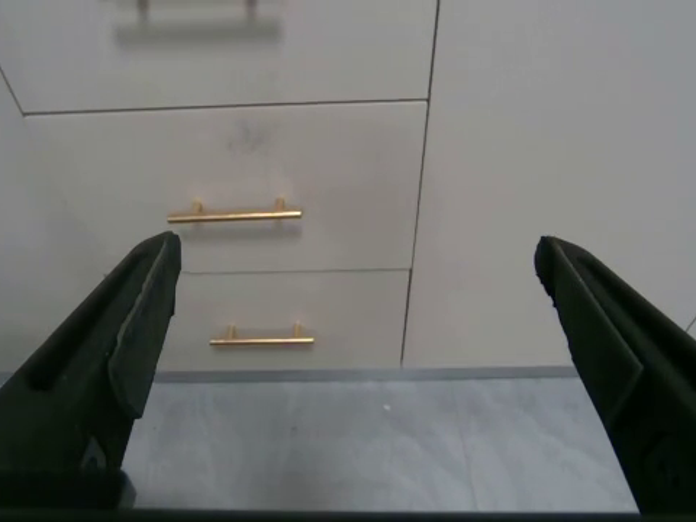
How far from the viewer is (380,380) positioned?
82.7 centimetres

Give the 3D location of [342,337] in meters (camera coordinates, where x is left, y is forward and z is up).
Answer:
(0.010, 0.749, -0.120)

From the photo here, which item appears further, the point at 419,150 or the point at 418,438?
the point at 418,438

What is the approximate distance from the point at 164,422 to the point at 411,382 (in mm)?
418

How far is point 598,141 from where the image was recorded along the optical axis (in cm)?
51.4

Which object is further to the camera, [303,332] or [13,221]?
[303,332]

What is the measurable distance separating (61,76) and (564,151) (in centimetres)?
51.9

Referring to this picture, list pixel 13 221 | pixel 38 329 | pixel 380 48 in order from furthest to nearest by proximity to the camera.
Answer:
pixel 38 329, pixel 13 221, pixel 380 48

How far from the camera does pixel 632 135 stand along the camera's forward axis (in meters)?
0.510

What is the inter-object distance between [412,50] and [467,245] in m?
0.264

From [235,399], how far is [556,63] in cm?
66.9

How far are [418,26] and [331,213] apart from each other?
0.744 ft

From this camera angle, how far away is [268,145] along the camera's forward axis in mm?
504

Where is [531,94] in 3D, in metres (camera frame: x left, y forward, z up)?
(-0.180, 0.474, 0.163)

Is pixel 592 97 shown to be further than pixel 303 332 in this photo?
No

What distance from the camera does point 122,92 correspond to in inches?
18.01

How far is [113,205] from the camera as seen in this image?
554mm

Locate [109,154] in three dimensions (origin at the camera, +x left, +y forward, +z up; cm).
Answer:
(26.1, 50.6, 11.6)

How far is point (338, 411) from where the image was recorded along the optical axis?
0.781 m

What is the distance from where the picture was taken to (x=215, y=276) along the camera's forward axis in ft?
2.110

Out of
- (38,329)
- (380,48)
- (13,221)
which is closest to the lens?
(380,48)

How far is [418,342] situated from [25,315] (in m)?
0.611

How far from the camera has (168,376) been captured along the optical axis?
0.831 meters
